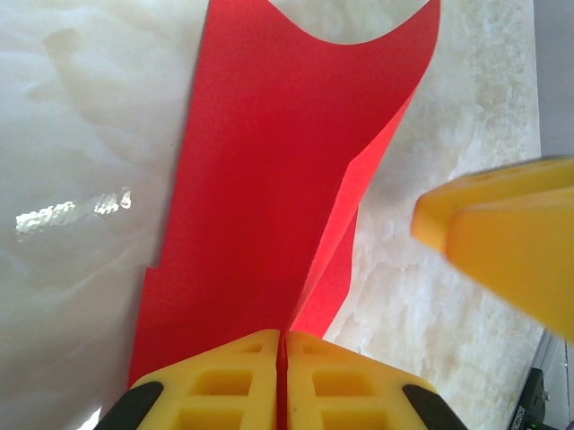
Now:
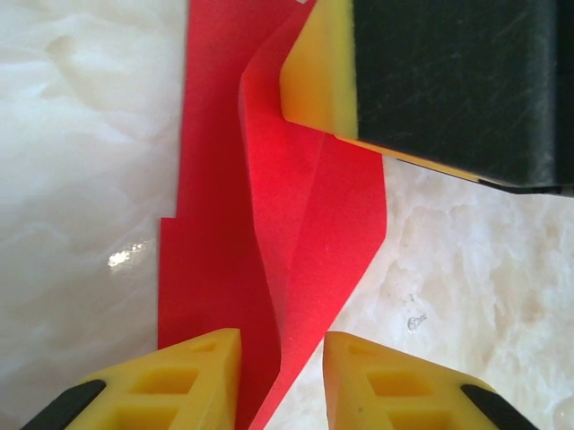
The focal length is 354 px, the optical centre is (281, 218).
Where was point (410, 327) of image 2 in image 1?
hidden
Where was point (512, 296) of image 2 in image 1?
[438, 352]
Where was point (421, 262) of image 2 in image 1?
[374, 317]
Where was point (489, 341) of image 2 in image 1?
hidden
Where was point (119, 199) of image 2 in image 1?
[98, 229]
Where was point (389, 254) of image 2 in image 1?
[348, 308]
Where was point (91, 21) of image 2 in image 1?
[105, 18]
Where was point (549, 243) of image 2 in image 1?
[473, 303]
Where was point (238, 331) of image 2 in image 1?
on the gripper
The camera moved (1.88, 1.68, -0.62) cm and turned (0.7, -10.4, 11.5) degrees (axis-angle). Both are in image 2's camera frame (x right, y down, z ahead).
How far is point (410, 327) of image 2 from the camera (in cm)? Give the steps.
Match in image 1: hidden, so can't triangulate
Estimated depth ≈ 16.1 cm
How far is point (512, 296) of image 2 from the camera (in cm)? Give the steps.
Match in image 1: (438, 352)
Lens distortion: small
With the camera's turn undone = (438, 352) rotated by (-0.7, 10.4, -11.5) degrees = (552, 328)
Disparity in x = 552 - 512 = 40 px
Pixels from centre = 552 - 281 = 271 px
Depth = (focal length * move right - pixels from centre * move ahead) / disparity = (354 * 1.88 - 271 * (-0.62)) / 40 = (665.52 - (-168.02)) / 40 = 833.54 / 40 = 20.8 cm
